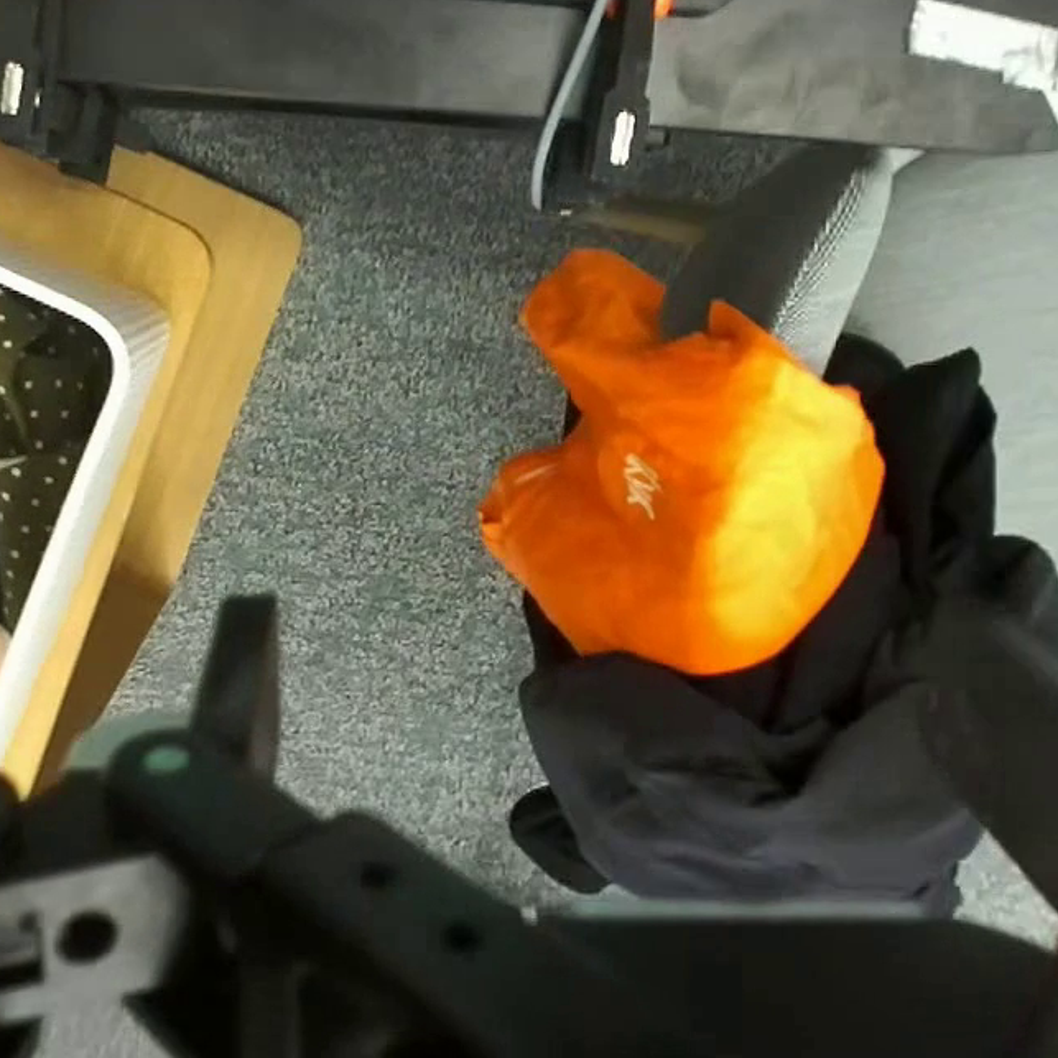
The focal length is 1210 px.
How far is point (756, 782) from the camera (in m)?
0.493
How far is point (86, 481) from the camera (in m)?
0.504
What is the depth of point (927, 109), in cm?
48.8
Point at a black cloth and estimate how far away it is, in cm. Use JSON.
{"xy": [749, 788], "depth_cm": 49.1}
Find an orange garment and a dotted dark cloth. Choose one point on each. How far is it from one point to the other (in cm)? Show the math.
Orange garment: at (677, 529), depth ≈ 54.2 cm
Dotted dark cloth: at (12, 361), depth ≈ 56.1 cm
Offset in the image plane ≈ 31.4 cm
Depth offset = 56.1 − 54.2 = 1.9 cm
Straight-line distance = √(offset in the image plane² + depth offset²) = √(31.4² + 1.9²) = 31.5 cm
